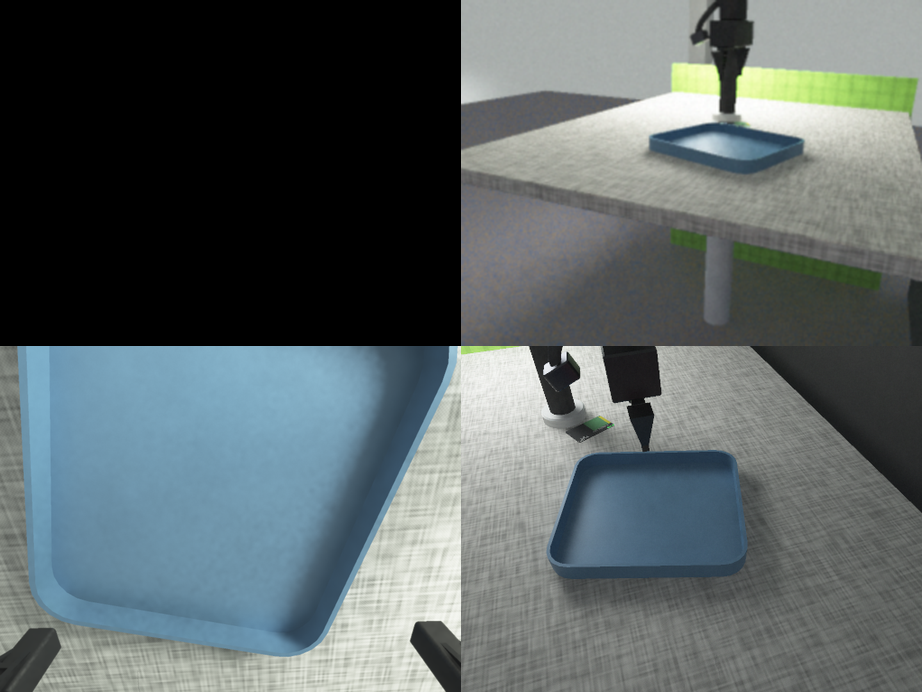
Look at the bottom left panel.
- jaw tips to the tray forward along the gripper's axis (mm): 151
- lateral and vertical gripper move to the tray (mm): left: 12; up: 3
